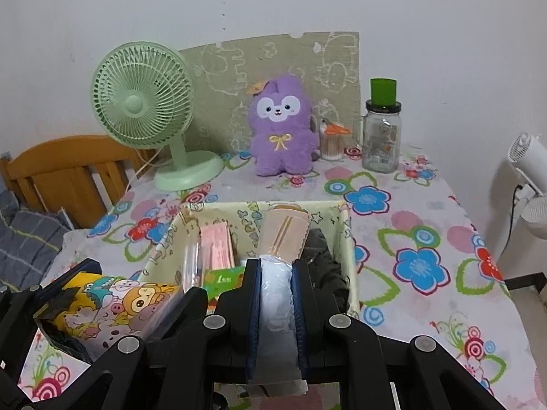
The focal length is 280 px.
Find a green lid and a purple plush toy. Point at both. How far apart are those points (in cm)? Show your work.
Green lid: at (383, 88), depth ≈ 46.1 cm
Purple plush toy: at (283, 138), depth ≈ 54.7 cm
Gap across the image ≈ 20.5 cm
Depth gap = 54.7 - 46.1 = 8.6 cm
Total distance = sqrt(gap across the image^2 + depth gap^2) = sqrt(20.5^2 + 8.6^2) = 22.2 cm
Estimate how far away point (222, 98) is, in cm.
64.6
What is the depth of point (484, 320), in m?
0.234
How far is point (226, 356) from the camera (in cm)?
6.5
